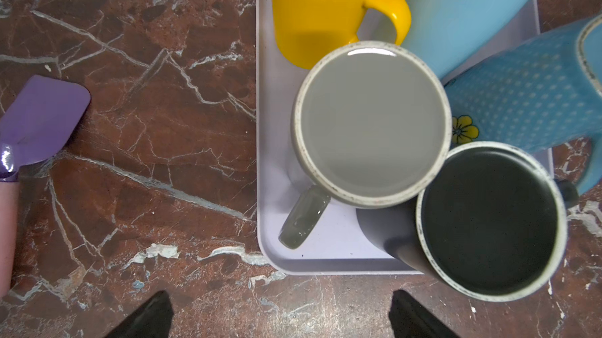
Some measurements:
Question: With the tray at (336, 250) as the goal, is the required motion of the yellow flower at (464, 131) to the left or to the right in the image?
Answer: Left

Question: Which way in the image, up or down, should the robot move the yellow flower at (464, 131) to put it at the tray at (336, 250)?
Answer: Down

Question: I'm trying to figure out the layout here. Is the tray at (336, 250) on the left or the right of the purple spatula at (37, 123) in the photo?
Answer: Right

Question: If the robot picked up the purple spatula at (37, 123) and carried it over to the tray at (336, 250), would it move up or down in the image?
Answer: Down

